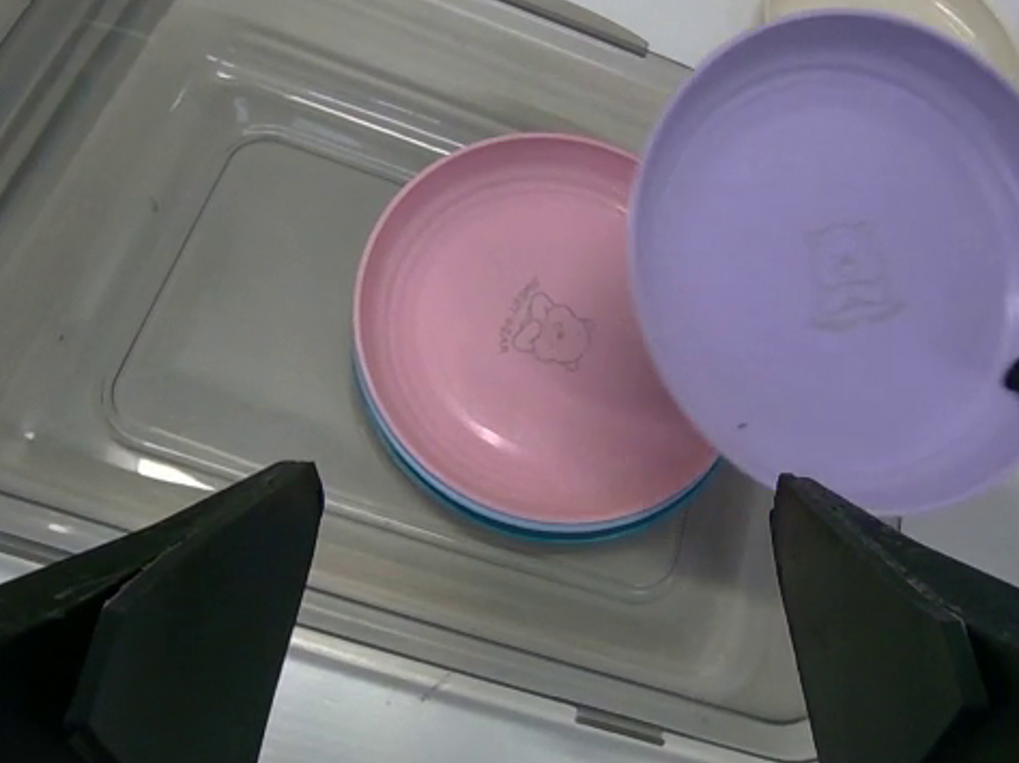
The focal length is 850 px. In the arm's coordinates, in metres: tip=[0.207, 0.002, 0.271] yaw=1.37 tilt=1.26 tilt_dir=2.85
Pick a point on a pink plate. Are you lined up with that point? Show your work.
Pink plate: at (504, 364)
Where the gripper would land if lowered straight down: (416, 631)
Gap right in the picture ≈ 0.029 m
Gap up in the picture ≈ 0.119 m
Picture right, in the arm's axes = (cos(yaw), sin(yaw)) = (cos(1.37), sin(1.37)) = (0.199, 0.980)
Picture up, in the arm's axes = (-sin(yaw), cos(yaw)) = (-0.980, 0.199)
Move = gap right × picture right + gap up × picture up = 0.029 × (0.199, 0.980) + 0.119 × (-0.980, 0.199) = (-0.111, 0.052) m
Goal = tip + move = (0.207, 0.002) + (-0.111, 0.052) = (0.096, 0.054) m
Distance to move = √((-0.111)² + 0.052²) = 0.123 m
Lined up (within 0.02 m)? 0.123 ≥ 0.02, so no
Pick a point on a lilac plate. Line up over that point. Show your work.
Lilac plate: at (858, 226)
Where the gripper would land if lowered straight down: (416, 631)
Gap right in the picture ≈ 0.153 m
Gap up in the picture ≈ 0.149 m
Picture right, in the arm's axes = (cos(yaw), sin(yaw)) = (cos(1.37), sin(1.37)) = (0.199, 0.980)
Picture up, in the arm's axes = (-sin(yaw), cos(yaw)) = (-0.980, 0.199)
Move = gap right × picture right + gap up × picture up = 0.153 × (0.199, 0.980) + 0.149 × (-0.980, 0.199) = (-0.116, 0.180) m
Goal = tip + move = (0.207, 0.002) + (-0.116, 0.180) = (0.091, 0.182) m
Distance to move = √((-0.116)² + 0.180²) = 0.214 m
Lined up before moving (within 0.02 m)? 0.214 ≥ 0.02, so no
